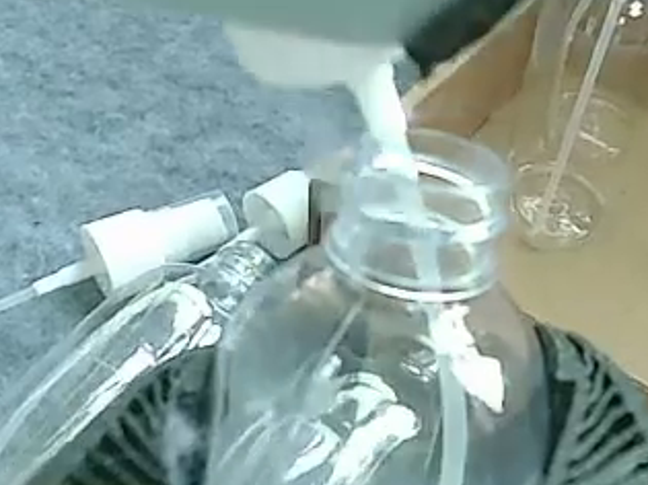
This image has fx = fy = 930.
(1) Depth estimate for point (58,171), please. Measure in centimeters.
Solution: 30.9 cm.
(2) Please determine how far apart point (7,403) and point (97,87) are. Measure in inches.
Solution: 5.1 in.
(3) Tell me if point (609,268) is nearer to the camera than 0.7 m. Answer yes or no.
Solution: Yes.
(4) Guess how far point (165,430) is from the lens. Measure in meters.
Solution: 0.106 m.
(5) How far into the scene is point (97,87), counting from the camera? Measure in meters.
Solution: 0.338 m.
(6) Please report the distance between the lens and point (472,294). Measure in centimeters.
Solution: 10.8 cm.
